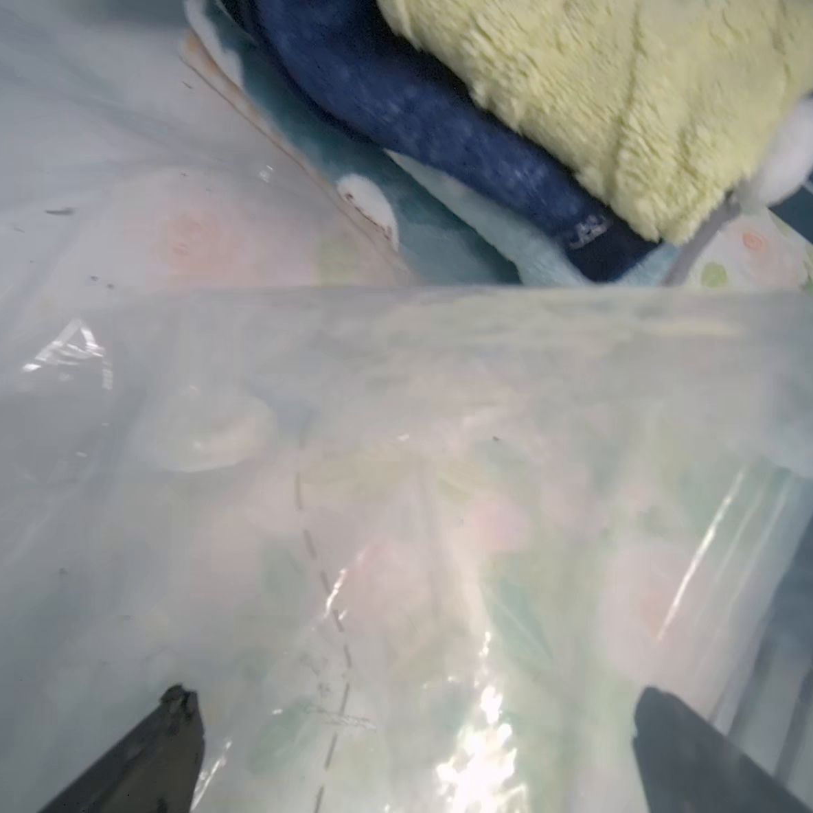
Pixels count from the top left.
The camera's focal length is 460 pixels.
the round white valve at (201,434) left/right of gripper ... left
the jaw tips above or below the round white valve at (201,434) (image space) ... below
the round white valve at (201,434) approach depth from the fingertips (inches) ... 6
